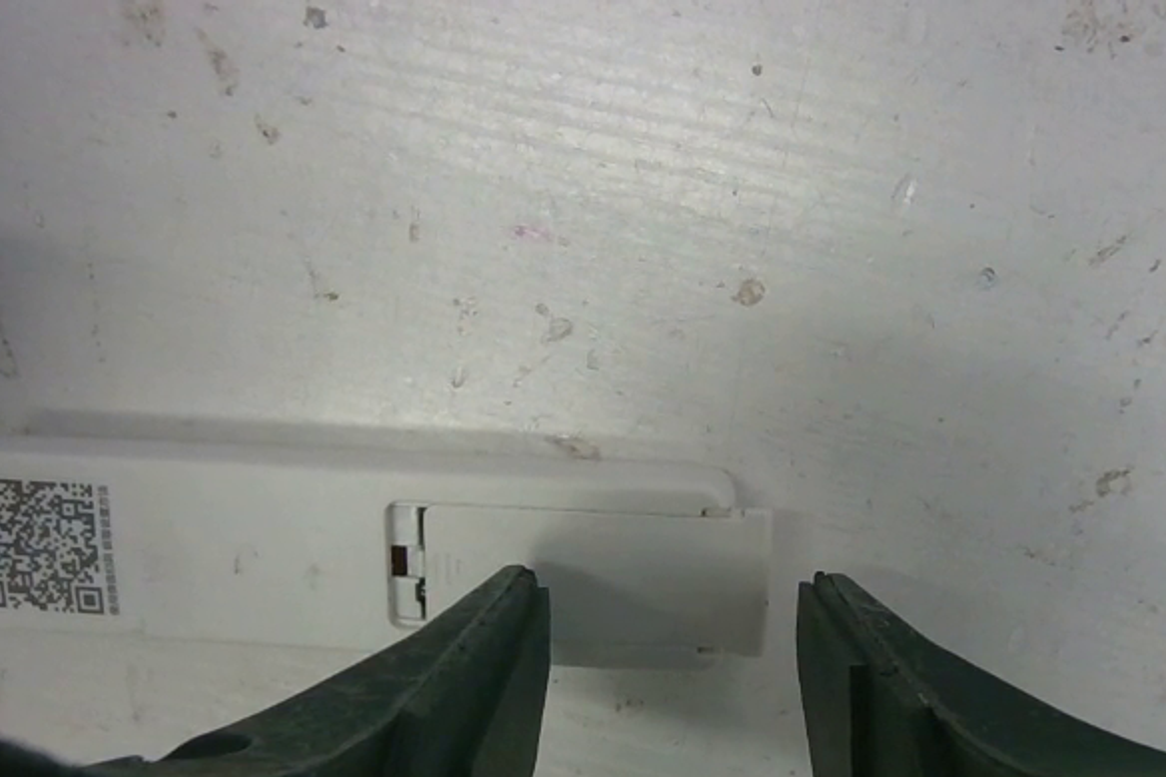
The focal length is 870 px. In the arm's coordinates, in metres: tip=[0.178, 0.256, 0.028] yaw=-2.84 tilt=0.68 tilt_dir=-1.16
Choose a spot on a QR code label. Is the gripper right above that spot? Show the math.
QR code label: at (38, 520)
Going straight down, the gripper lands at: (672, 579)
Error right in the image ≈ -0.117 m
Error up in the image ≈ 0.008 m
Image right, in the arm's axes = (cos(yaw), sin(yaw)) = (cos(-2.84), sin(-2.84)) = (-0.955, -0.297)
Image up, in the arm's axes = (-sin(yaw), cos(yaw)) = (0.297, -0.955)
Move = error right * image right + error up * image up = -0.117 * (-0.955, -0.297) + 0.008 * (0.297, -0.955) = (0.114, 0.027) m
New position = tip + move = (0.178, 0.256) + (0.114, 0.027) = (0.292, 0.283) m
Distance to move = sqrt(0.114^2 + 0.027^2) = 0.117 m
Lined up (within 0.02 m)? 0.117 >= 0.02, so no
